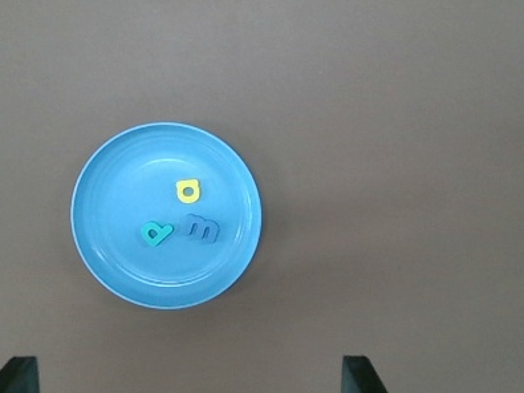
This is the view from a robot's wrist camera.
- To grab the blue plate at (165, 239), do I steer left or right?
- Left
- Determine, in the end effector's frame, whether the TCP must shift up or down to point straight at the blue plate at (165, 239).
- Down
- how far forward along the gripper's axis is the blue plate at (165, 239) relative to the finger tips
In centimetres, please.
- ~38.8 cm
